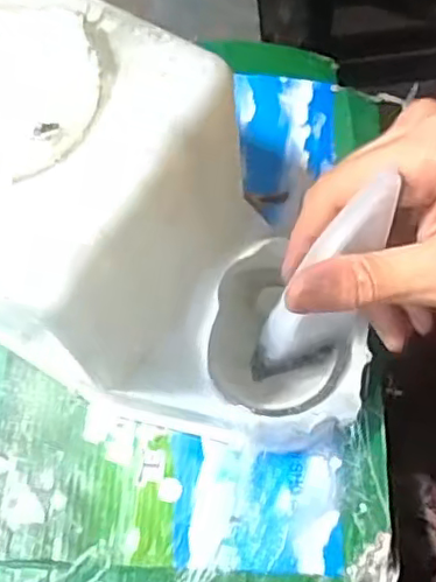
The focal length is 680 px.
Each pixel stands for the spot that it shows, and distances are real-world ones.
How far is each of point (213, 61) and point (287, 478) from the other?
215 millimetres

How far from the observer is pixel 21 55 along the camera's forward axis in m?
0.28

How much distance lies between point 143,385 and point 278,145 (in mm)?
189

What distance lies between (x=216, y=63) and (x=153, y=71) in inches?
0.99

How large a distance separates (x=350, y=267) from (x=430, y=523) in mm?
273

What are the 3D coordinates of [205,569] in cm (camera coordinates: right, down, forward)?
(-0.6, 14.4, 35.1)

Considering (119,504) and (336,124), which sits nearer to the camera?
(119,504)

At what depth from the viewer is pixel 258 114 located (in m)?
0.45

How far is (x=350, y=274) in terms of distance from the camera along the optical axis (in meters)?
0.27

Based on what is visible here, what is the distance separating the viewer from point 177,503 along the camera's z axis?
0.37m

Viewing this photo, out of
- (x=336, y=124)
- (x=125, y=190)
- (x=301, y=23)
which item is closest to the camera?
(x=125, y=190)

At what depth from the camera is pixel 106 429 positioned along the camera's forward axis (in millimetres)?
383

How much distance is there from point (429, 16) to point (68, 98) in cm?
121.5

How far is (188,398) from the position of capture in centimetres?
34.3

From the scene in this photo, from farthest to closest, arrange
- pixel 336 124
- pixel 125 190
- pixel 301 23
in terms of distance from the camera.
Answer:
pixel 301 23 > pixel 336 124 > pixel 125 190

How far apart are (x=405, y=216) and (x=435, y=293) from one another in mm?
33

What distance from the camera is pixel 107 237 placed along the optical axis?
25.4 centimetres

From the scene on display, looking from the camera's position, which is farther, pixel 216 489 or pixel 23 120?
pixel 216 489

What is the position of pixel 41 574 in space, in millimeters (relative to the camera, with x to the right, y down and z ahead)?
(-92, 148, 357)

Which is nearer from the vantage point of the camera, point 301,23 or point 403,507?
point 403,507

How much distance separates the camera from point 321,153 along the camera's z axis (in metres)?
0.45

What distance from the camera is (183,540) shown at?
36.0 centimetres

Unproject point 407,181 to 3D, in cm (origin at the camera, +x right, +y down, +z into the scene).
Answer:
(7.0, -4.0, 25.1)
